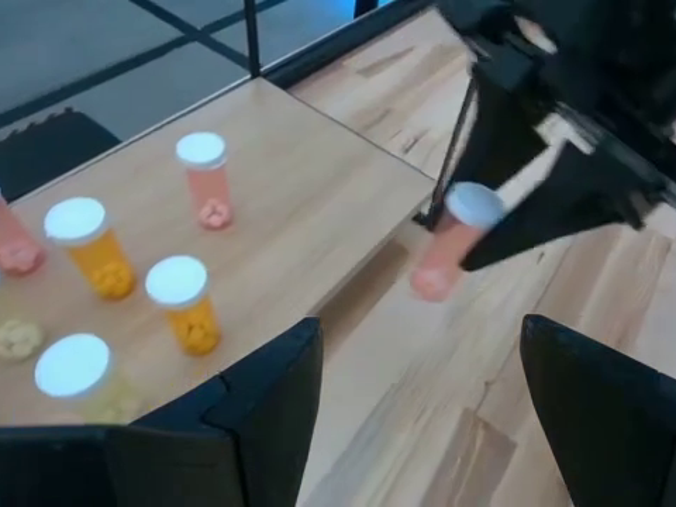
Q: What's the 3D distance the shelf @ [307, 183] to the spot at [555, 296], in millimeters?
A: Measured in 3D, the distance from the shelf @ [307, 183] to the spot at [555, 296] is 217 mm.
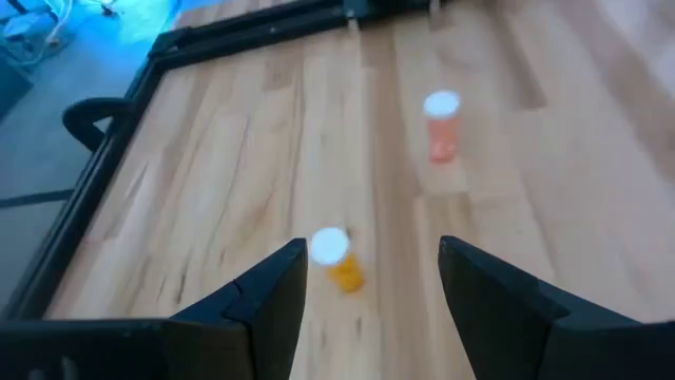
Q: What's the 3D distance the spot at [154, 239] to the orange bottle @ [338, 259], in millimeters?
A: Measured in 3D, the distance from the spot at [154, 239] to the orange bottle @ [338, 259] is 230 mm.
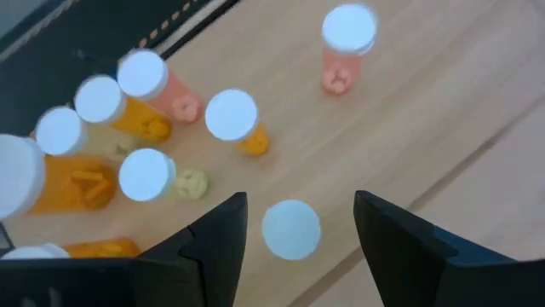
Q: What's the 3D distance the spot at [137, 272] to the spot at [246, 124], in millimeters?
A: Measured in 3D, the distance from the spot at [137, 272] to the spot at [246, 124] is 102 mm.
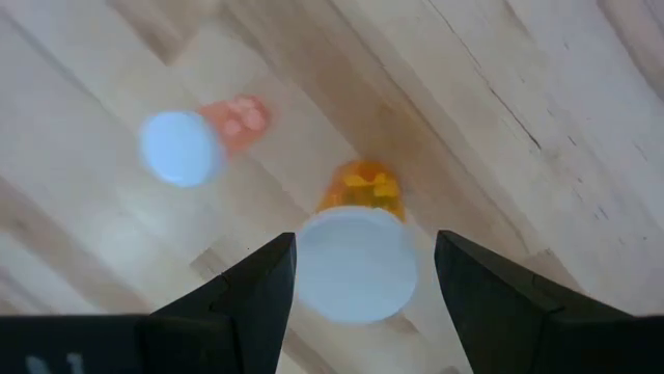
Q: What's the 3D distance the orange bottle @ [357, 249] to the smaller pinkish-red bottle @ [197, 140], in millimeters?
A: Measured in 3D, the distance from the orange bottle @ [357, 249] to the smaller pinkish-red bottle @ [197, 140] is 63 mm.
